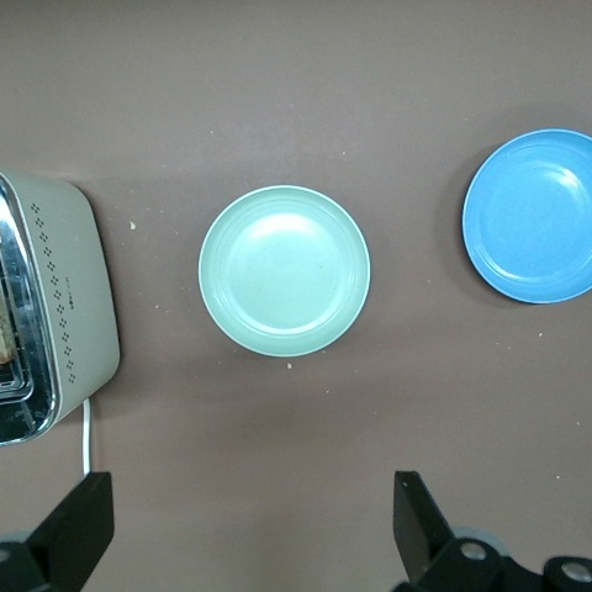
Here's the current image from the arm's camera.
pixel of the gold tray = not in the image
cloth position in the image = not in the image
lateral move to align with the toaster at pixel (x=77, y=284) (centimeters) = 20 left
